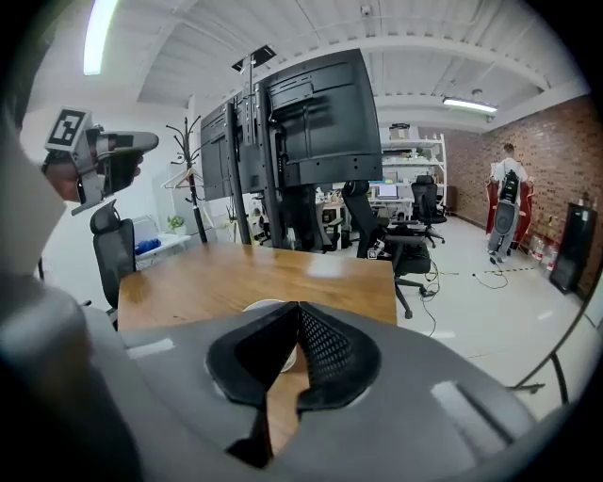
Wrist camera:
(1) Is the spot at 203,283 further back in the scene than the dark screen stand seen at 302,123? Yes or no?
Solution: no
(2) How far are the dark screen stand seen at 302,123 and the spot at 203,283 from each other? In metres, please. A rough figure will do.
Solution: approx 0.69 meters
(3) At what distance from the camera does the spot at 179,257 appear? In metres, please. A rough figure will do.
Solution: I'd say 0.56 meters.
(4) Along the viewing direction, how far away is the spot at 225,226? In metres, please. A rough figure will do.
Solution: The camera is 1.96 meters from the spot at 225,226.
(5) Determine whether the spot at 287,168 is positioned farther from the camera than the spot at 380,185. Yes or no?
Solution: no
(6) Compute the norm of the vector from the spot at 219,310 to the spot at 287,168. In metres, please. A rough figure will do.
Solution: I'd say 0.56 meters.
